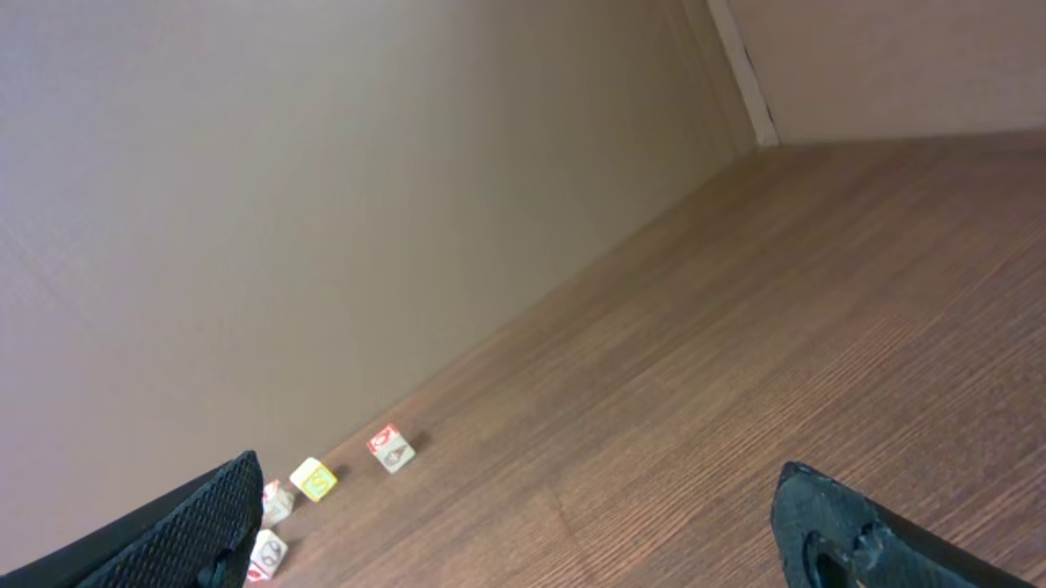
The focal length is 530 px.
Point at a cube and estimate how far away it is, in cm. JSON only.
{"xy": [389, 448], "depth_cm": 49.8}
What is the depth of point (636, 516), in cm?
31.5
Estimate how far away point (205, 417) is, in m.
0.577
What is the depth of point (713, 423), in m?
0.344
